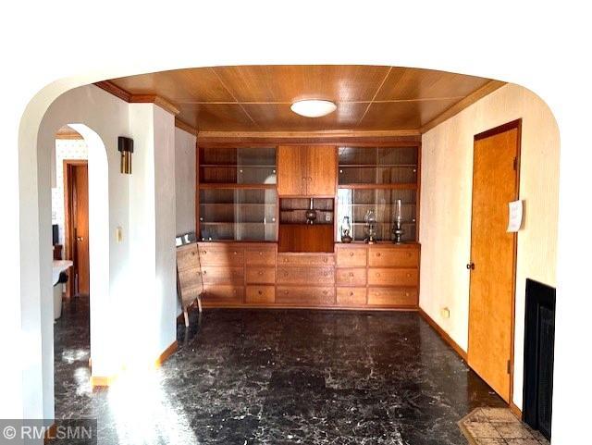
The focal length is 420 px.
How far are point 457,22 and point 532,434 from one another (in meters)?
2.56

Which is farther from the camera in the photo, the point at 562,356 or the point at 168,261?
the point at 168,261

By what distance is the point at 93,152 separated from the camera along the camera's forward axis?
3.28 metres

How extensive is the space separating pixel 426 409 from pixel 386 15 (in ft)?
8.69

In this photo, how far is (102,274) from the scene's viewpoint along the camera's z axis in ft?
11.0

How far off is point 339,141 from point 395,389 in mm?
3461

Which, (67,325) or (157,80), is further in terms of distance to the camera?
(67,325)

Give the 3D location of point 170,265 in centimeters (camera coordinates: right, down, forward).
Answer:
(-125, 42, 416)

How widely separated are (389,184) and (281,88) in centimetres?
274

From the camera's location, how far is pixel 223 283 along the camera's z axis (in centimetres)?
582

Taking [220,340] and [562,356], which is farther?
[220,340]

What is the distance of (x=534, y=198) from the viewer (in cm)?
275

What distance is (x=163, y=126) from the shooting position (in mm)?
3918

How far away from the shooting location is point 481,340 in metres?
3.54

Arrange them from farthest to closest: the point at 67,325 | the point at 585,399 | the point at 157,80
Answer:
the point at 67,325 → the point at 157,80 → the point at 585,399

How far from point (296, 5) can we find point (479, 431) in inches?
109

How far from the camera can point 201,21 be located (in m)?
1.78

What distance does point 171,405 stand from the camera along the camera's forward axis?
3.10 meters

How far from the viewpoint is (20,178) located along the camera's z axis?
6.07ft

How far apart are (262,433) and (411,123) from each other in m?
3.98

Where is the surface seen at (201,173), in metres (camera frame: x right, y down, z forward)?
(-1.36, -0.70, 5.99)

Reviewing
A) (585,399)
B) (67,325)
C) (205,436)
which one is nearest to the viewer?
(585,399)

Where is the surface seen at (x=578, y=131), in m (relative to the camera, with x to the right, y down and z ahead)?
(1.12, -0.36, 1.66)
